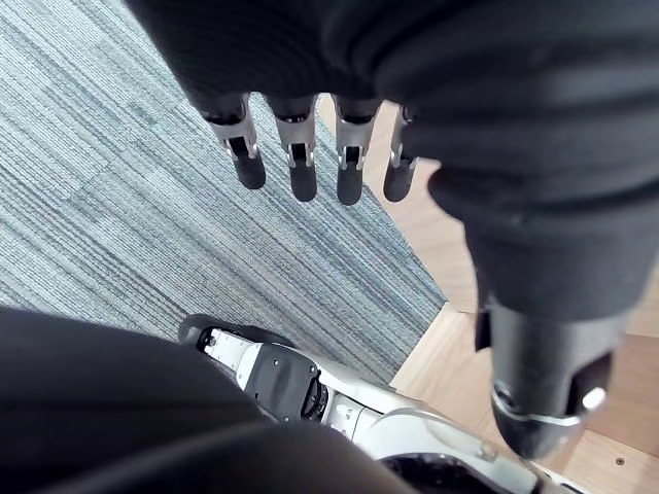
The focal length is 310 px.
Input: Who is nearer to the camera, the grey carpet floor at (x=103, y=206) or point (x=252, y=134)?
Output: point (x=252, y=134)
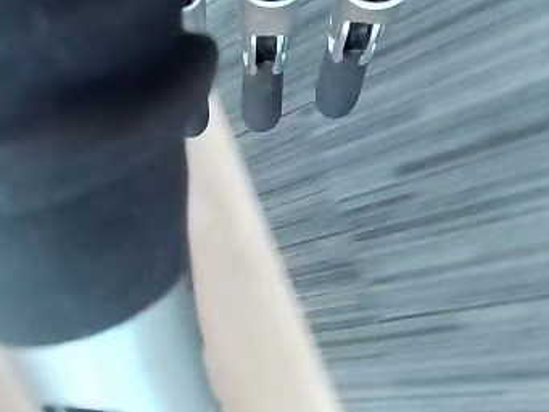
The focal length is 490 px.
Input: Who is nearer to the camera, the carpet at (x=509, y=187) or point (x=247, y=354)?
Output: the carpet at (x=509, y=187)
